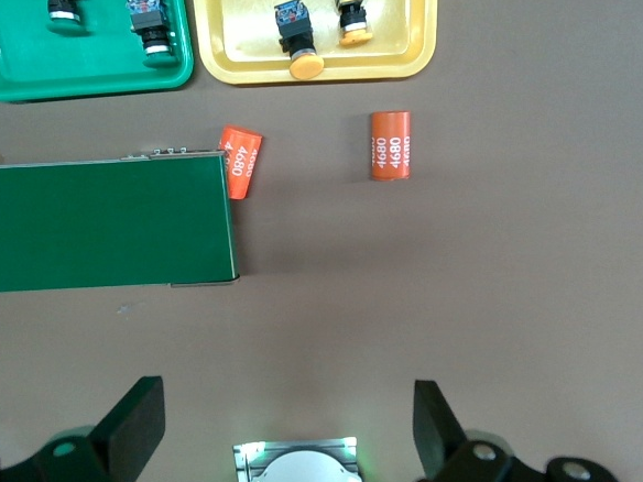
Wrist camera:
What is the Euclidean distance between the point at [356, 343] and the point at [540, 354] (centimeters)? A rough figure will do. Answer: Approximately 28 cm.
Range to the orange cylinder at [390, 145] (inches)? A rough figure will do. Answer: Approximately 20 in.
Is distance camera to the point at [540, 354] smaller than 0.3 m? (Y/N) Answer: N.
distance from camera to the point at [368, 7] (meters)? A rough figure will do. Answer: Approximately 0.48 m.
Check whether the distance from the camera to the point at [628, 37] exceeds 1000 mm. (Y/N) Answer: N.
